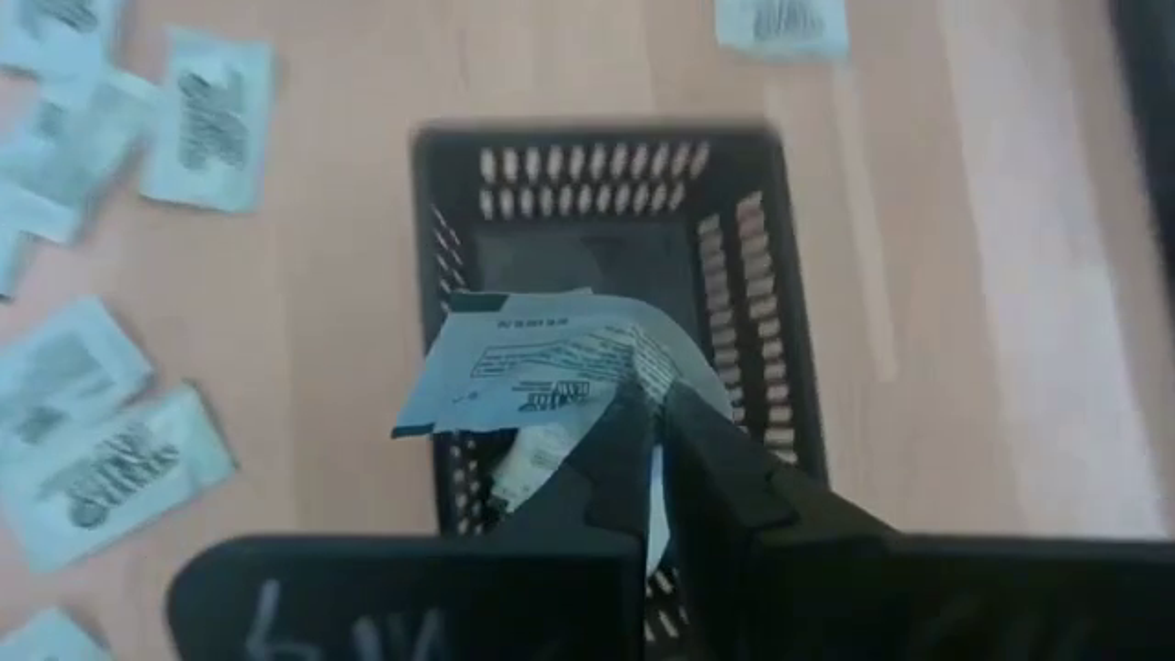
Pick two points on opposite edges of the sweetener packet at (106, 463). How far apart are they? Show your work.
Real size ≈ 3.4 cm
Opposite edges: (88, 429), (138, 525)
Size in pixels = √((138 - 88)² + (525 - 429)²) = 108 px
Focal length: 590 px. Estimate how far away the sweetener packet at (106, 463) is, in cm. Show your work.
Depth = focal length × real size / size in pixels = 590 × 3.4 / 108 = 18.6 cm
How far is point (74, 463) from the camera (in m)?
0.184
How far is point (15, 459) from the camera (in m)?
0.182
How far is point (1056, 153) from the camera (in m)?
0.275
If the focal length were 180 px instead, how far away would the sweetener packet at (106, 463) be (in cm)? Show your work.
Depth = focal length × real size / size in pixels = 180 × 3.4 / 108 = 5.7 cm
